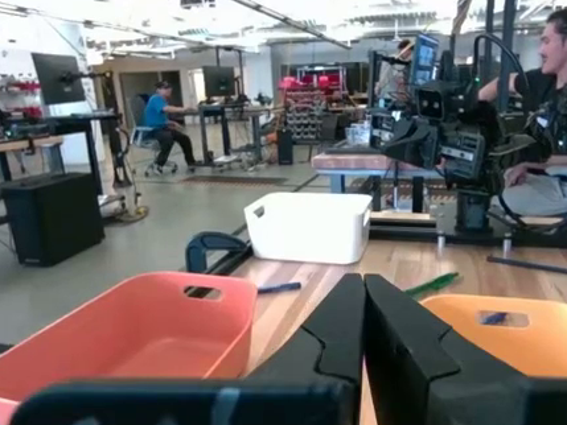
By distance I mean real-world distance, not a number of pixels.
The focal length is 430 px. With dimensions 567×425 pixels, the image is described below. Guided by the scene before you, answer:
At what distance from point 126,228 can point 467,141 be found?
3.721 meters

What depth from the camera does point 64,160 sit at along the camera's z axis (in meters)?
4.396

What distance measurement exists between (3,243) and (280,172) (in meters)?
2.942

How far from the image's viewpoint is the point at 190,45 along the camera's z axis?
17.741ft

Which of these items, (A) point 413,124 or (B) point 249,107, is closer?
(A) point 413,124

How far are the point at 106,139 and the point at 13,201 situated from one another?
1905 mm

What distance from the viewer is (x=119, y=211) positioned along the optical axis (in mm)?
4197

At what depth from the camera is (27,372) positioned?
1.145ft

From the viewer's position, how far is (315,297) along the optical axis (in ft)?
1.848

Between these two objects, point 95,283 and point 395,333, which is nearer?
point 395,333

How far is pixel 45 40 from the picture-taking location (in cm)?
521.1

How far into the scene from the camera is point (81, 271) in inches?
119.20

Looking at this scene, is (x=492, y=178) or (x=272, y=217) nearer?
(x=492, y=178)

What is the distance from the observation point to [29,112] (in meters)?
3.920

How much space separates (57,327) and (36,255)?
315.7 cm

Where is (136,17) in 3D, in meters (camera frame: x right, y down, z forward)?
(-1.727, -2.322, 5.339)

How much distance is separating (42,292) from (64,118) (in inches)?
72.61

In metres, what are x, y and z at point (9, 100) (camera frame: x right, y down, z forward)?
(-2.655, -1.090, 4.489)

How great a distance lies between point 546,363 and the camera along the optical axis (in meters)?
0.337

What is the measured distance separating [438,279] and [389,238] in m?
0.198

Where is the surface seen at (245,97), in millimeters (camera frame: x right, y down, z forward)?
(-461, -1445, 5471)

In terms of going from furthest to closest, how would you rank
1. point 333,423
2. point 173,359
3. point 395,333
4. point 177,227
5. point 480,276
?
point 177,227 > point 480,276 > point 173,359 > point 395,333 > point 333,423

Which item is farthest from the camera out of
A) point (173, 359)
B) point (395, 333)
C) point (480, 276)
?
point (480, 276)
